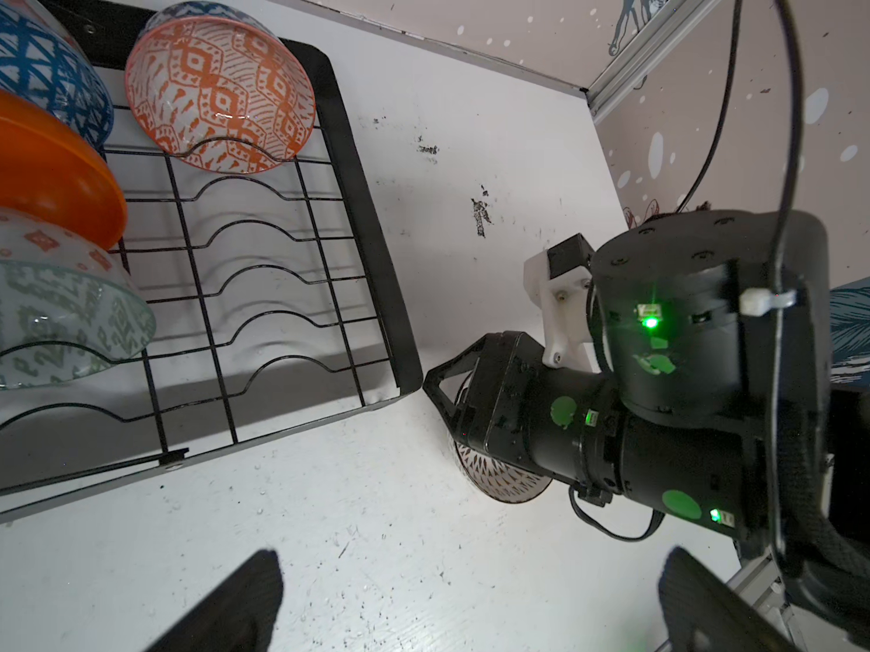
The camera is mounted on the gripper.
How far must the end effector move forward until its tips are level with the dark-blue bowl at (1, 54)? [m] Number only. 0.18
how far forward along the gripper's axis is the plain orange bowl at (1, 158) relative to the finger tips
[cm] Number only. 16
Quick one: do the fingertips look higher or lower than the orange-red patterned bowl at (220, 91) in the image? lower
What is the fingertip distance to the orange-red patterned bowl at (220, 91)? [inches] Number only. 15
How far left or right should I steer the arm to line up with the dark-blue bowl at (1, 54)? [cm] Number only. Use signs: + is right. -24
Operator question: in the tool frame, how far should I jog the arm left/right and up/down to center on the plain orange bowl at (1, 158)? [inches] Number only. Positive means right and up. [-9, 3]
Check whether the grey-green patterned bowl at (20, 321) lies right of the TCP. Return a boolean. false
